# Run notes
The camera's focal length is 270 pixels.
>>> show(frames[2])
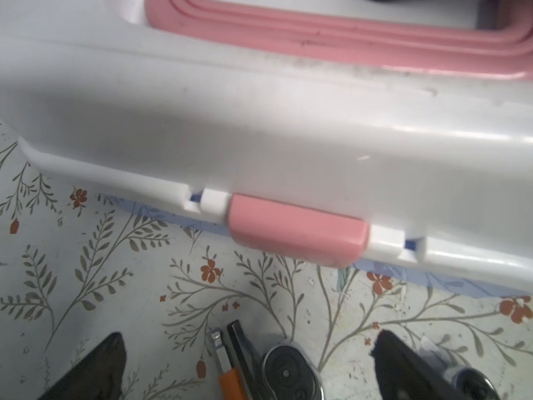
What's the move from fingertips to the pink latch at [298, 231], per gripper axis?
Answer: 0.7 in right, 1.6 in up, 0.4 in forward
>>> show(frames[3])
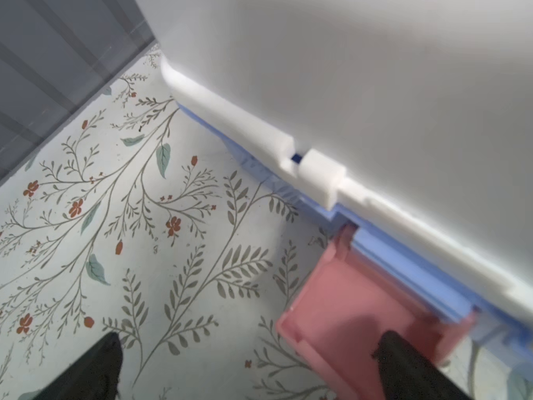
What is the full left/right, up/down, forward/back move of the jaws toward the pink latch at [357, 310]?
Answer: 1.5 in right, 0.4 in up, 0.2 in forward
